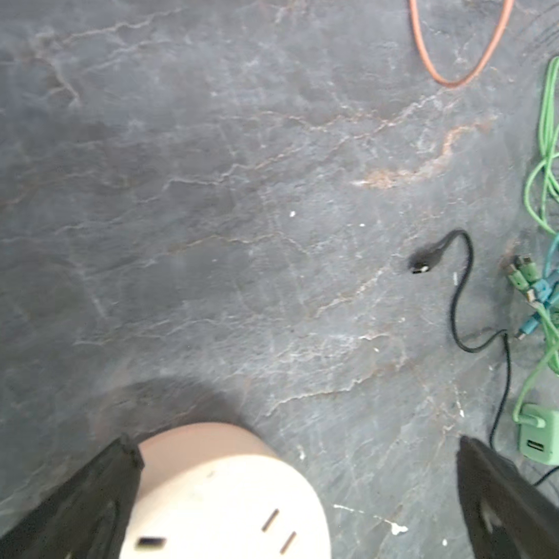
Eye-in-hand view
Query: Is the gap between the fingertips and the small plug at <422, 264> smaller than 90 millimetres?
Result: nope
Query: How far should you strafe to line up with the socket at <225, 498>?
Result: left: 2.2 centimetres
